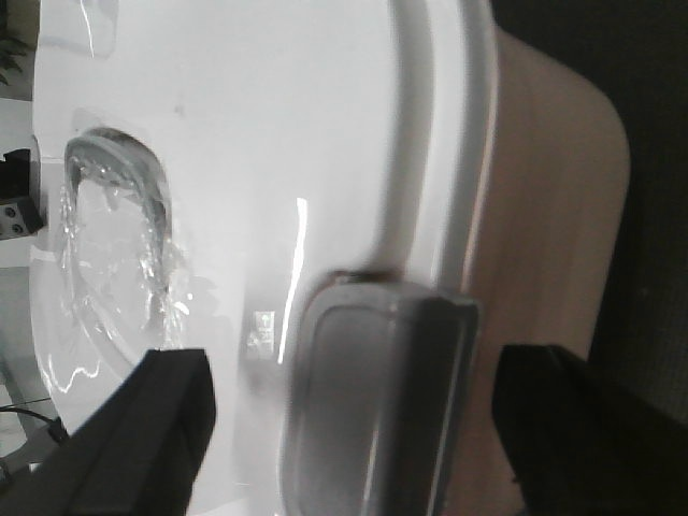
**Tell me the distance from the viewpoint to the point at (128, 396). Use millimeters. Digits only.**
93

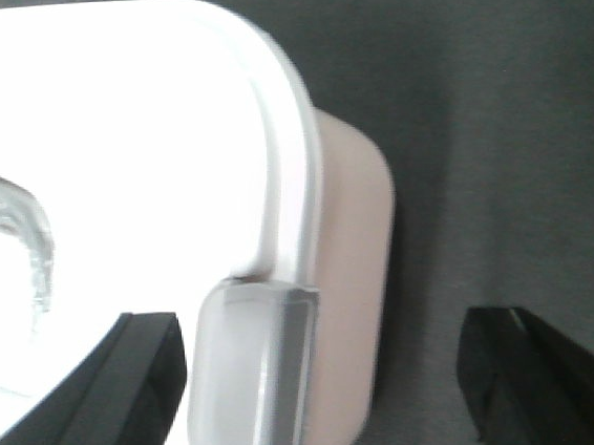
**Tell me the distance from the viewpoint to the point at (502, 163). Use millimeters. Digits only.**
267

